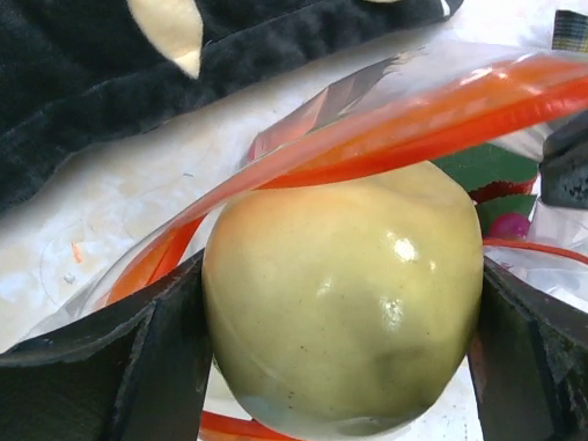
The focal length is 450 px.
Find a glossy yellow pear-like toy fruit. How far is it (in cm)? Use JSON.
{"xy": [345, 285], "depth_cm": 9.4}
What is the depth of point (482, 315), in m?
0.118
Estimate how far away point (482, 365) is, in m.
0.119
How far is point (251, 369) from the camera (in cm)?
9.7
